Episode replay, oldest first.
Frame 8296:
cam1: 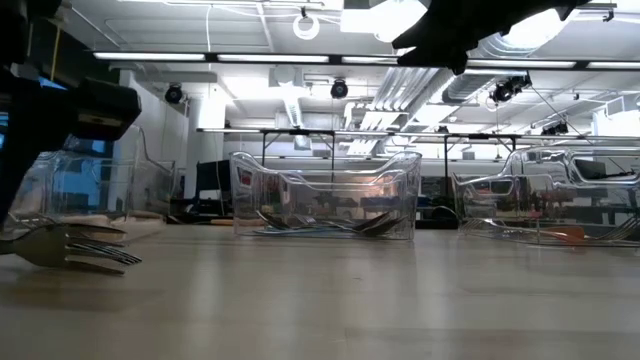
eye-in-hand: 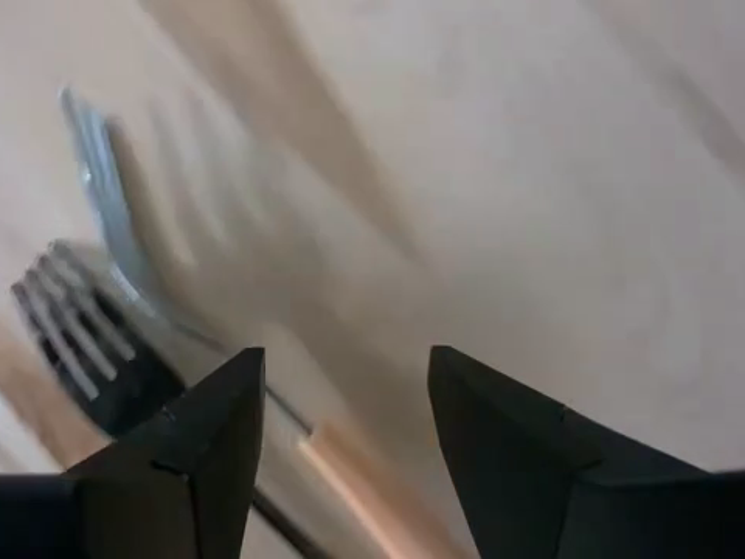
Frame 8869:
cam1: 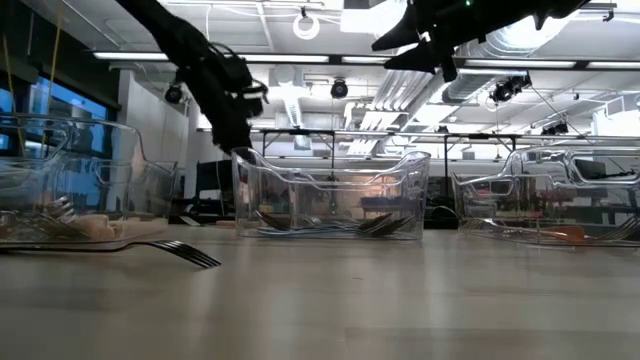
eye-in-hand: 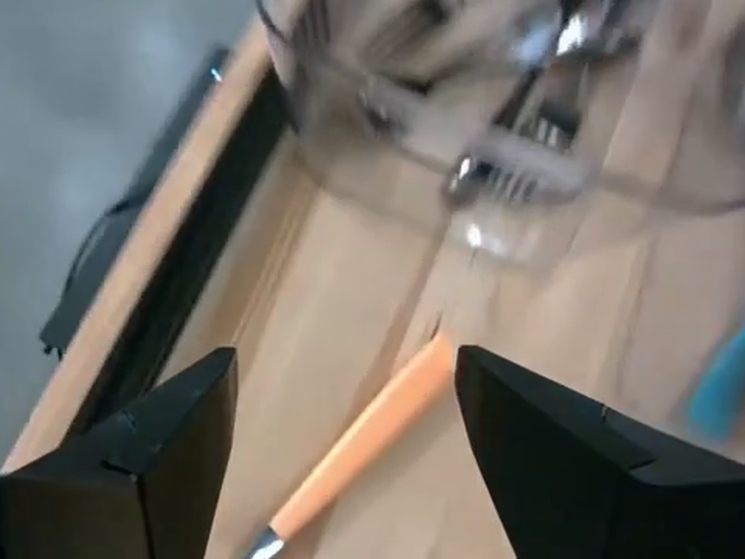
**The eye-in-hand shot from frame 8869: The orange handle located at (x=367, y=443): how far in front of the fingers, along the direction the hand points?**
90 mm

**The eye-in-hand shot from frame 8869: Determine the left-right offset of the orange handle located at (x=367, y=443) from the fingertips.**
right by 17 mm

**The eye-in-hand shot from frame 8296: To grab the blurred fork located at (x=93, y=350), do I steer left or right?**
left

